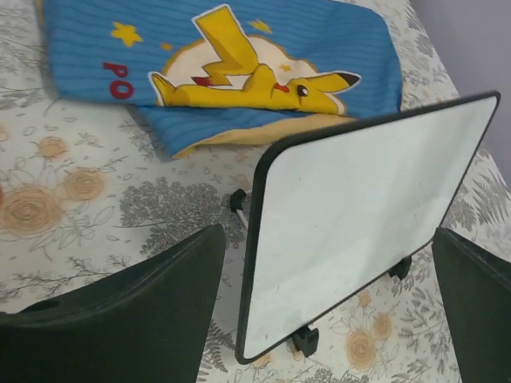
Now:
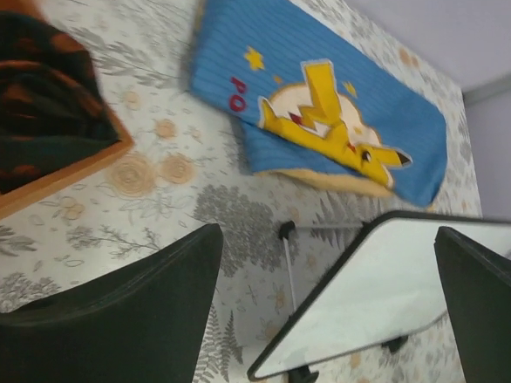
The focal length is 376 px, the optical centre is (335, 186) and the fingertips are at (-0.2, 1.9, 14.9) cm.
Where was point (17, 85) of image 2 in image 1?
out of view
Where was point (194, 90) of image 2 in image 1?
[63, 93]
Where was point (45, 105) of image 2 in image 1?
out of view
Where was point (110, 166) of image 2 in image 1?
out of view
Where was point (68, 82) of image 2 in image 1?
out of view
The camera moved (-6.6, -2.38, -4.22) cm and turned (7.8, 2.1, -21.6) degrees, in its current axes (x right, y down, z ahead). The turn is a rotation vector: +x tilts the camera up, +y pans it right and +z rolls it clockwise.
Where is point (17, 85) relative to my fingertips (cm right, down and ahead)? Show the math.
Match in image 1: out of view, so can't triangulate
Estimated depth ≈ 22.4 cm
Right of the camera ≈ -19.3 cm
Down from the camera ≈ -6.1 cm
From the fingertips = (right, down, depth) − fingertips = (-19.3, -6.1, 22.4) − (-0.2, 1.9, 14.9) = (-19.1, -8.0, 7.5) cm
Between the fingers? no
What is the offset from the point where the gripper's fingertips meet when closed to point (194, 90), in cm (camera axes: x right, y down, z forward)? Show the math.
Match in image 1: (63, 93)
Lens distortion: small
With the camera's turn undone = (63, 93) rotated by (-7.8, -2.1, 21.6) degrees = (97, 50)
Parallax in x = 97 − 194 = -97 px
Pixels from centre = 97 − 335 = -238 px
Depth = (focal length × move right − pixels from centre × move ahead) ÷ parallax = (376 × (-6.6) − (-238) × (-4.22)) ÷ (-97) = (-2481.6 − 1004.36) ÷ (-97) = -3485.96 ÷ (-97) = 35.9 cm
Right of the camera = (x − centre x) × depth ÷ focal length = (194 − 335) × 35.9 ÷ 376 = -13.5 cm
Down from the camera = (y − centre y) × depth ÷ focal length = (90 − 186) × 35.9 ÷ 376 = -9.2 cm
From the fingertips = (right, down, depth) − fingertips = (-13.5, -9.2, 35.9) − (-0.2, 1.9, 14.9) = (-13.3, -11.1, 21.0) cm
Between the fingers? no
